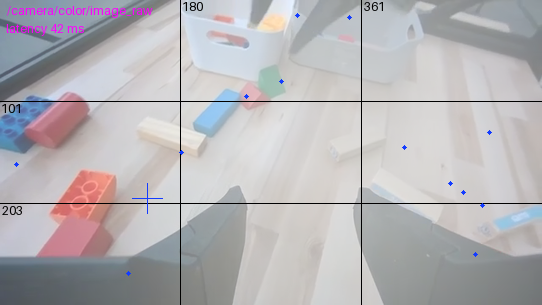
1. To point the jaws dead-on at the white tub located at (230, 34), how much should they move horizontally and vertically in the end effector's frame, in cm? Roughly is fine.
7 centimeters to the left, 8 centimeters up
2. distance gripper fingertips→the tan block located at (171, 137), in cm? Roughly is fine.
23 centimeters
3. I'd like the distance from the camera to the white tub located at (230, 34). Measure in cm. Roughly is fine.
37 centimeters
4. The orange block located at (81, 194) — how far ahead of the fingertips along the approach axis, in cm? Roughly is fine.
12 centimeters
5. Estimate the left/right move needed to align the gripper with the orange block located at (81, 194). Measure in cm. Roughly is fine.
19 centimeters to the left
